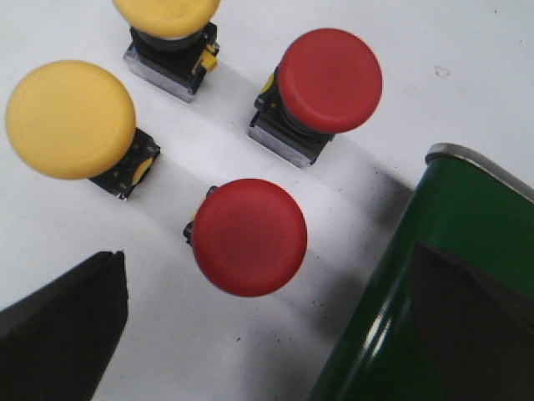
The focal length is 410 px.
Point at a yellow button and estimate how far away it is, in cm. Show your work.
Location: (71, 119)
Edge pixels: (70, 60), (70, 179)
Apparent size = 179 − 60 = 119 px
Real size ≈ 3.8 cm
Distance = focal length × real size / apparent size = 410 × 3.8 / 119 = 13.1 cm
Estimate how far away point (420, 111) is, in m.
0.234
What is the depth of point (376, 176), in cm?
22.4
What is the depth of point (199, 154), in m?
0.210
